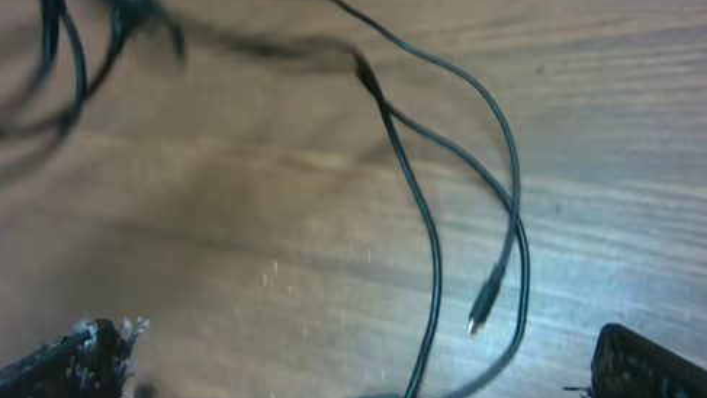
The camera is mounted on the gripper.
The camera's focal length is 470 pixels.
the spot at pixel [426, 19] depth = 348 millimetres
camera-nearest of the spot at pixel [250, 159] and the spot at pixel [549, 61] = the spot at pixel [549, 61]
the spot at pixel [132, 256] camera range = 355 millimetres
